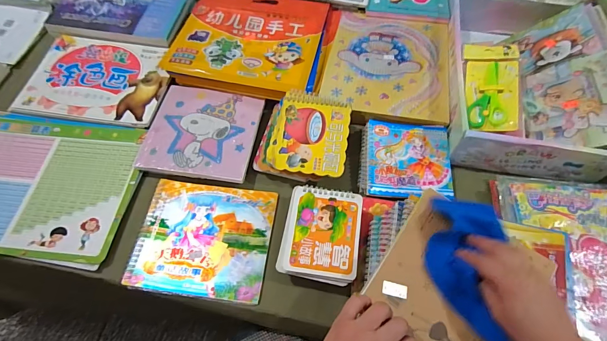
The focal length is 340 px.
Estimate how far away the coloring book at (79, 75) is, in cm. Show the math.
Edge pixels: (31, 75), (162, 91)
Physical size ≈ 27.6 cm
Apparent size = √((162 − 31)² + (91 − 75)²) = 132 px
Distance from the camera = focal length × physical size / apparent size = 340 × 27.6 / 132 = 71.1 cm
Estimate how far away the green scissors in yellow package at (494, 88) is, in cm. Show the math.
Edge pixels: (491, 45), (491, 132)
Physical size ≈ 15.4 cm
Apparent size = 132 − 45 = 87 px
Distance from the camera = focal length × physical size / apparent size = 340 × 15.4 / 87 = 60.2 cm
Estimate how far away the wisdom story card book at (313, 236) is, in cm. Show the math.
Edge pixels: (334, 190), (314, 280)
Physical size ≈ 13.8 cm
Apparent size = √((334 − 314)² + (280 − 190)²) = 92 px
Distance from the camera = focal length × physical size / apparent size = 340 × 13.8 / 92 = 51.0 cm
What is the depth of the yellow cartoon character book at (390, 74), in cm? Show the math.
Edge pixels: (320, 70), (448, 70)
Physical size ≈ 26.2 cm
Apparent size = 448 − 320 = 128 px
Distance from the camera = focal length × physical size / apparent size = 340 × 26.2 / 128 = 69.6 cm
